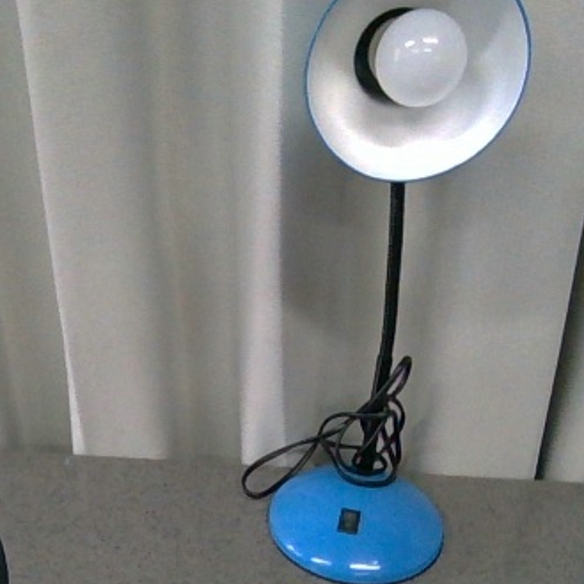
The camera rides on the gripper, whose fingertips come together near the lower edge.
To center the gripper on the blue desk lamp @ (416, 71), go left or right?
Should be right.

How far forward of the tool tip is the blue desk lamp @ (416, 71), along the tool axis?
Estimated 0.331m.

